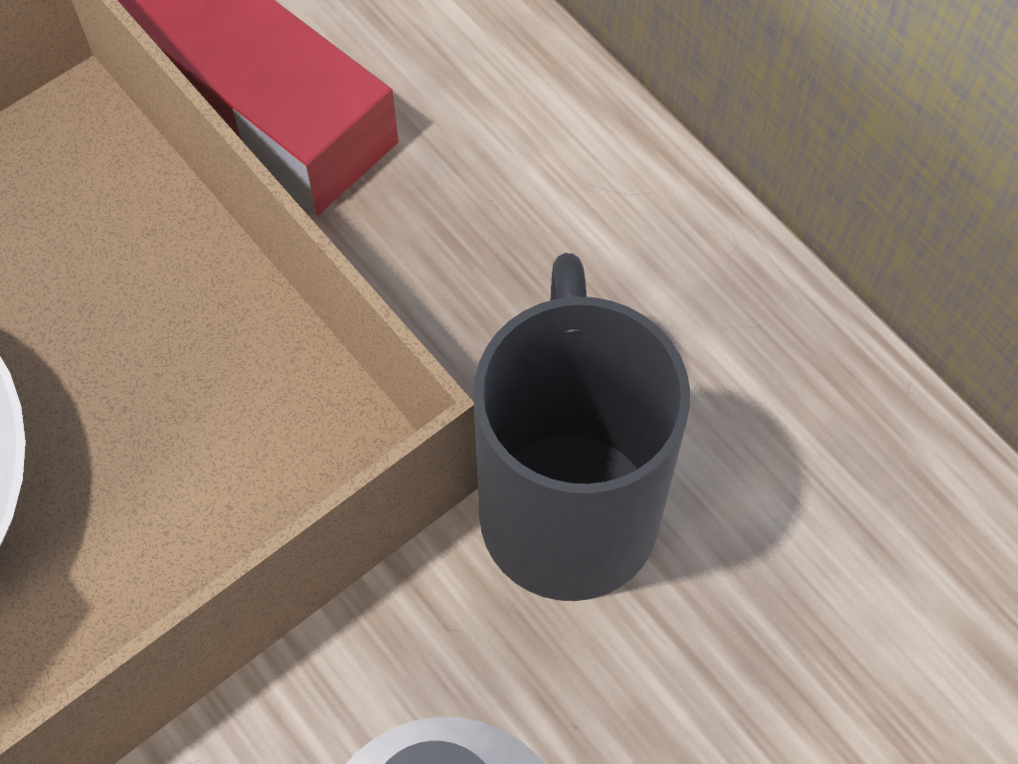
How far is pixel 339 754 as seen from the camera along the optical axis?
53.2 centimetres

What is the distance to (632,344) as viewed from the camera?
498 mm

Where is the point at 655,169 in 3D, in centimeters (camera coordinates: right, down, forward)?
(6.0, -8.7, 63.4)

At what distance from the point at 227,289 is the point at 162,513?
0.095m

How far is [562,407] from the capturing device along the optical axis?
556mm

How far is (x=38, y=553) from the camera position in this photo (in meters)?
0.560

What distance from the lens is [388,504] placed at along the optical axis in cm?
52.2

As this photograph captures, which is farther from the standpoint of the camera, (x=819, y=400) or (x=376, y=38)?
(x=376, y=38)

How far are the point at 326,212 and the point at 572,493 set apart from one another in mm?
215

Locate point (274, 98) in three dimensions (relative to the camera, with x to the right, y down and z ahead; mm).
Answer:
(-91, -110, 602)

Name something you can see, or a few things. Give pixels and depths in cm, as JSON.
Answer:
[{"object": "mug", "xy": [577, 426], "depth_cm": 57.1}]

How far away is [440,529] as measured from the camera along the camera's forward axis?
56.7 cm

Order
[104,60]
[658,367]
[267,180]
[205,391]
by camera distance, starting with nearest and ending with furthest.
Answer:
[658,367], [267,180], [205,391], [104,60]

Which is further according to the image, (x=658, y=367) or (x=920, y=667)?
(x=920, y=667)

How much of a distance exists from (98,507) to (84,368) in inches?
2.28

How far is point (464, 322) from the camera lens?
60.3cm

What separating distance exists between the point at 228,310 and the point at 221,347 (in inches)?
0.63

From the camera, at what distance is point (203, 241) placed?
61.6 centimetres
